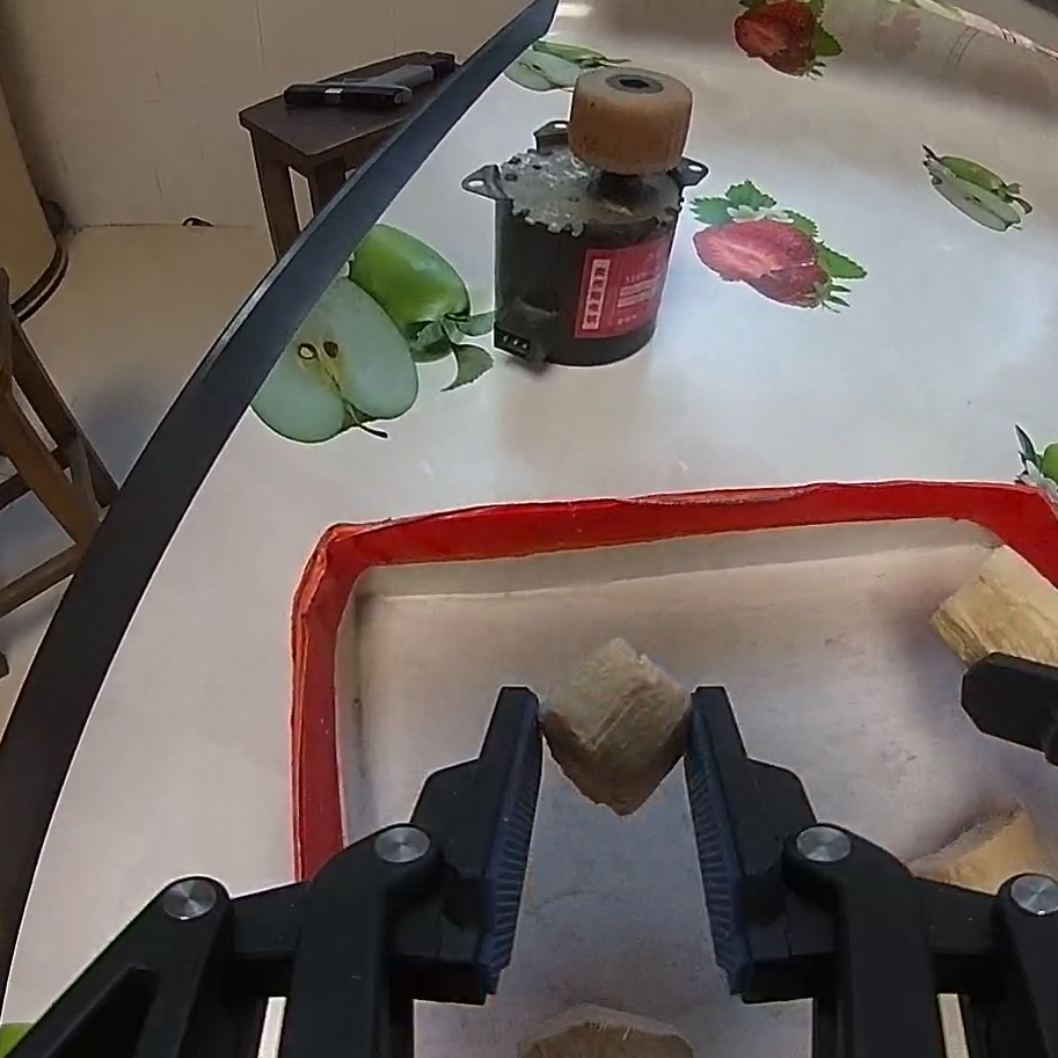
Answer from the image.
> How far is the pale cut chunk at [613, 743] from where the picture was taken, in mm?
107
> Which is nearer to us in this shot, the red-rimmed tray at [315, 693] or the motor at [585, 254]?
red-rimmed tray
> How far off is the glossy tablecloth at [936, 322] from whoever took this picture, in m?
0.274
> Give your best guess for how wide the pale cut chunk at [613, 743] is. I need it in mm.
23
